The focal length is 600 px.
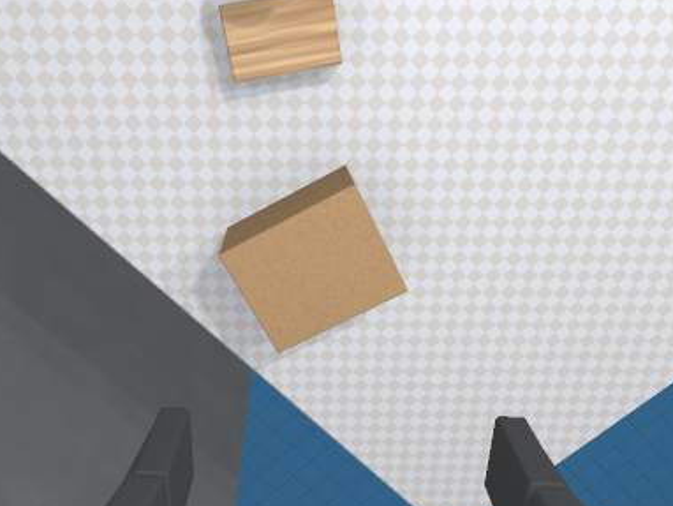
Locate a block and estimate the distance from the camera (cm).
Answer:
(281, 34), 32.1 cm

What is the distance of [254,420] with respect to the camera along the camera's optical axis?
1.277m

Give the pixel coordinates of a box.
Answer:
[310, 260]

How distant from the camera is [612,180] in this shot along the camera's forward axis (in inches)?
14.99

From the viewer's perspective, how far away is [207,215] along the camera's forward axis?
14.46 inches

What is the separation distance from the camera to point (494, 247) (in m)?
0.388

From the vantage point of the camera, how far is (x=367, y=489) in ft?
4.450

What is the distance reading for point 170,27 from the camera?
0.333m

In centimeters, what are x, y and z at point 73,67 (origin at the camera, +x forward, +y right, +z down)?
(33.5, -14.8, -10.2)

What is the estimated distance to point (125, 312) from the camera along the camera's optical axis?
0.916 meters

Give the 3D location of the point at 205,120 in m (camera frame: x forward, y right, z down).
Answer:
(0.350, -0.077, -0.075)

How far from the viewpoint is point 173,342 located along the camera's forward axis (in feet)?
3.168
